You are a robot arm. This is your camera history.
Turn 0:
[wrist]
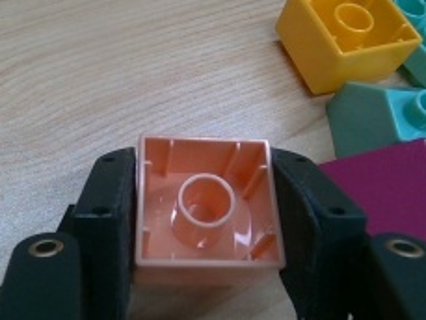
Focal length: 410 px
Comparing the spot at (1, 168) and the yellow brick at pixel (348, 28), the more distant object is the yellow brick at pixel (348, 28).
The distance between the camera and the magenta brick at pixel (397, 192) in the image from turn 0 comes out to 102 mm.
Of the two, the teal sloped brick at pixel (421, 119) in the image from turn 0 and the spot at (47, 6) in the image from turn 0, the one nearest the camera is the teal sloped brick at pixel (421, 119) in the image from turn 0.
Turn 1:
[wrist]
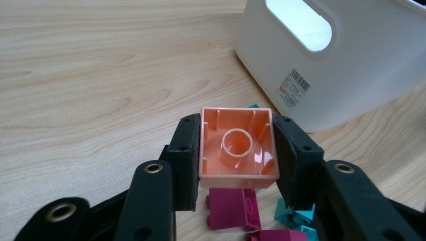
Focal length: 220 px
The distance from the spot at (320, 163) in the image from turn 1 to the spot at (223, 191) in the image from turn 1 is 106 mm.
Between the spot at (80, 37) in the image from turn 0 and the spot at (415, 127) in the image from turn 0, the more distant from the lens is the spot at (80, 37) in the image from turn 0.
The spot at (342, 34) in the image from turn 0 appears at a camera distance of 135 mm.
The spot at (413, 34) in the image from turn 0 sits 137 mm from the camera.
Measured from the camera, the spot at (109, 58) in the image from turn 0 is 134 mm away.
